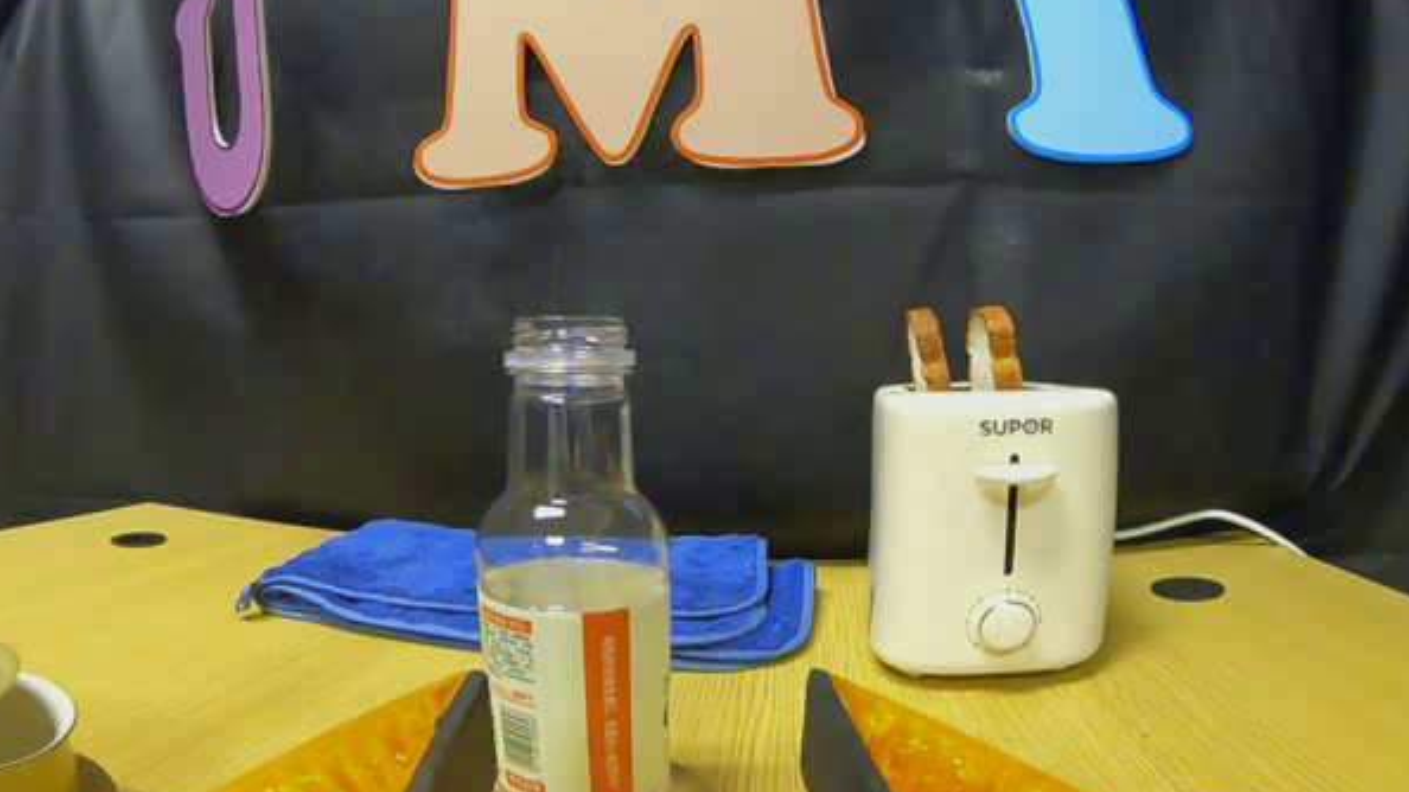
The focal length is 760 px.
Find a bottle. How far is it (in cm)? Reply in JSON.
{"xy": [572, 598], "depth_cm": 21.1}
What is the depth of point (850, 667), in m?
0.397
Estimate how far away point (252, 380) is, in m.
0.696
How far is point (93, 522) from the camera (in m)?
0.631
